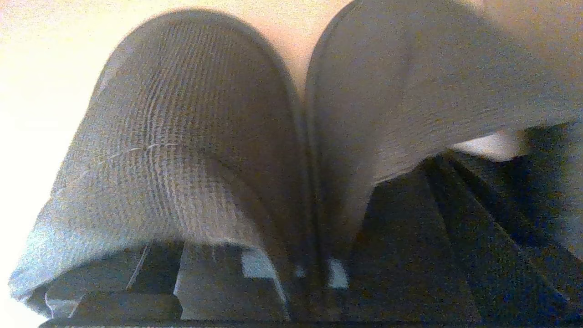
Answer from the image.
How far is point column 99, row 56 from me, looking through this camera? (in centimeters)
17.9 cm

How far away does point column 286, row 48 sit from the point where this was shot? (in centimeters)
17.6 cm

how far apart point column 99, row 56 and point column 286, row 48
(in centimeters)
11.5 cm

